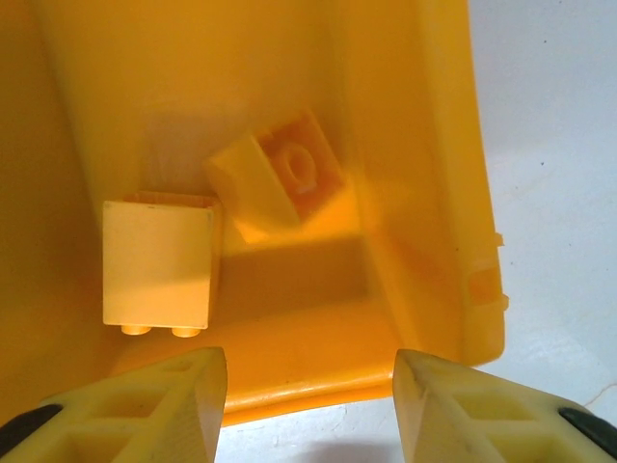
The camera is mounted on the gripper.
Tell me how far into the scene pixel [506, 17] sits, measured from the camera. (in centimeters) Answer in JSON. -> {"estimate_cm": 13.9}
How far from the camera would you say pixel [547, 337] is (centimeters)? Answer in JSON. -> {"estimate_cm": 16.8}
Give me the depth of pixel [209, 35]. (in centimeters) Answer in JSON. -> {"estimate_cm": 12.9}
